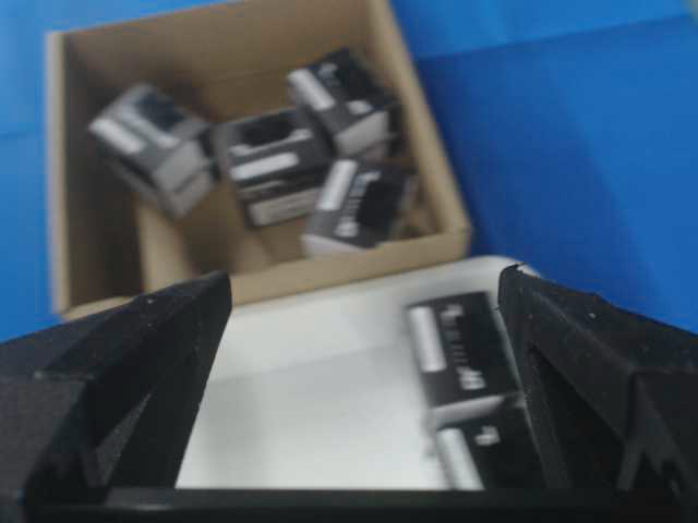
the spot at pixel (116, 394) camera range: 9.6 cm.
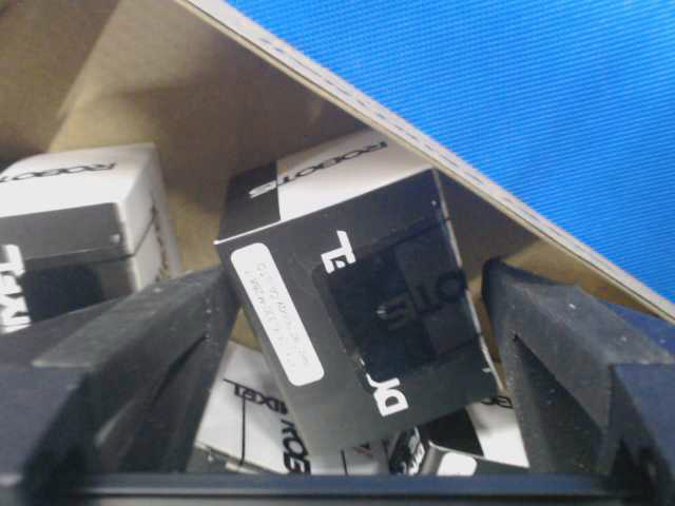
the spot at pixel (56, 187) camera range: 14.7 cm.
